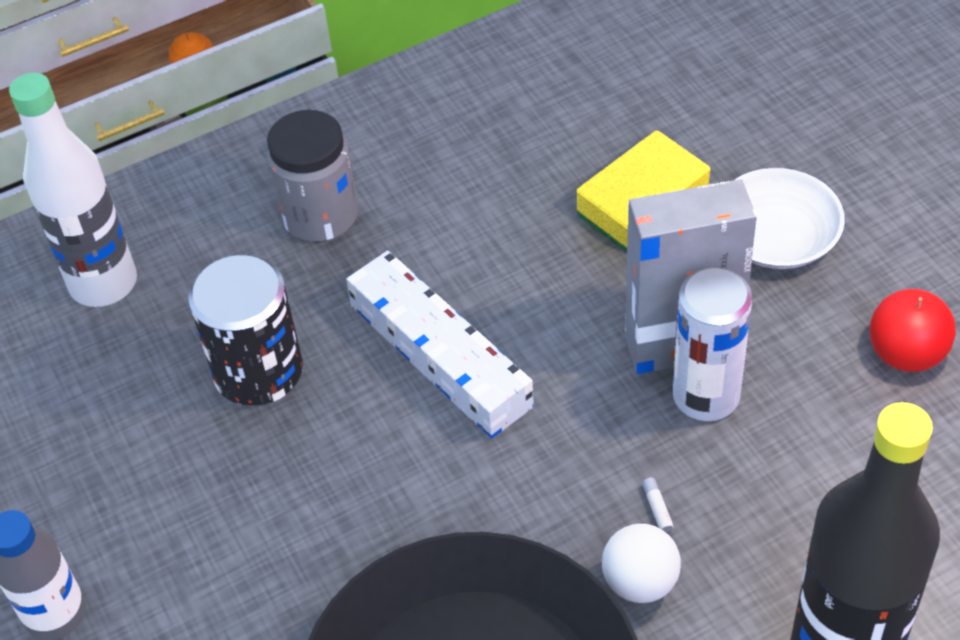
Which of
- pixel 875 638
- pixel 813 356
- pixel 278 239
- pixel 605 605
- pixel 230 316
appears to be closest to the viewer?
pixel 875 638

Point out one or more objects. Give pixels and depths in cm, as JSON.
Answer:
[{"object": "battery", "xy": [657, 505], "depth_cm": 124.2}, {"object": "bottle", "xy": [38, 579], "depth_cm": 114.9}]

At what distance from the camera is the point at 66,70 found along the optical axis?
2.730m

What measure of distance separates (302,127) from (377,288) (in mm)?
152

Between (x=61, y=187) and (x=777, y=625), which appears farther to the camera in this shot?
(x=61, y=187)

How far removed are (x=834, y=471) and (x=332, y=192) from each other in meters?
0.470

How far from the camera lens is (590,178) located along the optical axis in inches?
57.49

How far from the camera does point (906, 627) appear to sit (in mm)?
1067

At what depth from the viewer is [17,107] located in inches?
48.78

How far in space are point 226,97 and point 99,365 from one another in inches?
58.86

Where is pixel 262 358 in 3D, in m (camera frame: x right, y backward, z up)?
(-0.169, -1.280, -0.030)

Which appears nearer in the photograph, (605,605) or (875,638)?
(875,638)

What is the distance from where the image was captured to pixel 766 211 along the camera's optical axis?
1.420 meters

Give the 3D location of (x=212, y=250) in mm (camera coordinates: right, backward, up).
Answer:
(-233, -1434, 60)

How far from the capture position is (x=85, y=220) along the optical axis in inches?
51.98

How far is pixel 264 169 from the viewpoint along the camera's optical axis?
1.489 metres

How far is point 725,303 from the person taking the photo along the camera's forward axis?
119.9 cm

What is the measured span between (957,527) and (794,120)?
0.430 metres
